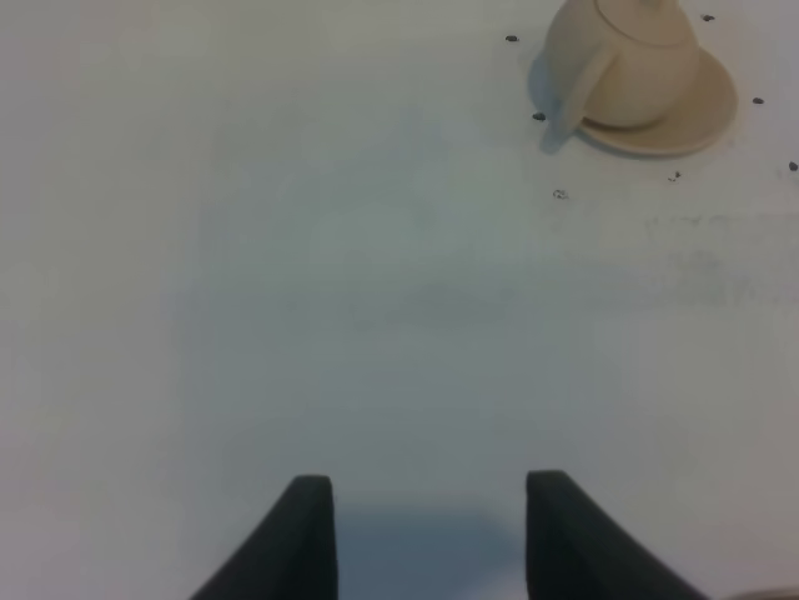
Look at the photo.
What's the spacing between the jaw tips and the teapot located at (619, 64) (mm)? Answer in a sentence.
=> The teapot located at (619, 64) sits 347 mm from the gripper's fingertips.
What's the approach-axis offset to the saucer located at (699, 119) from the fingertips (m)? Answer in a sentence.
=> In the pointing direction, the distance still to close between the jaws and the saucer located at (699, 119) is 0.356 m.
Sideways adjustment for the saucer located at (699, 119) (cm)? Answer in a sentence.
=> Lining my fingers up with the saucer located at (699, 119) takes a sideways move of 17.3 cm right.
